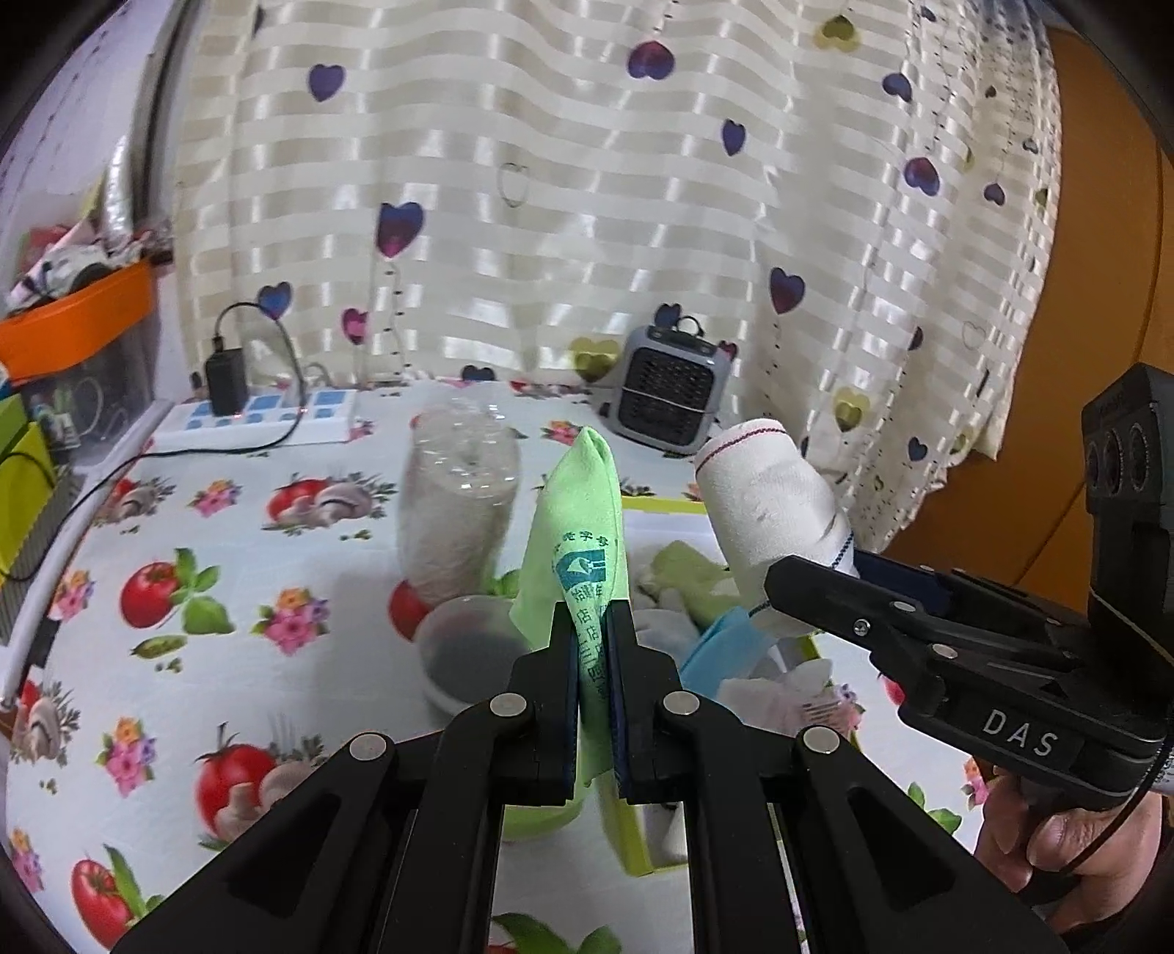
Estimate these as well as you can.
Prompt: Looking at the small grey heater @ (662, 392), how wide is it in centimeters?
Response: approx. 13 cm

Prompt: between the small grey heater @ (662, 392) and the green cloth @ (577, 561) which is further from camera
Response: the small grey heater

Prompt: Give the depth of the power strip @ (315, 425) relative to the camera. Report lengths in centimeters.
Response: approx. 40 cm

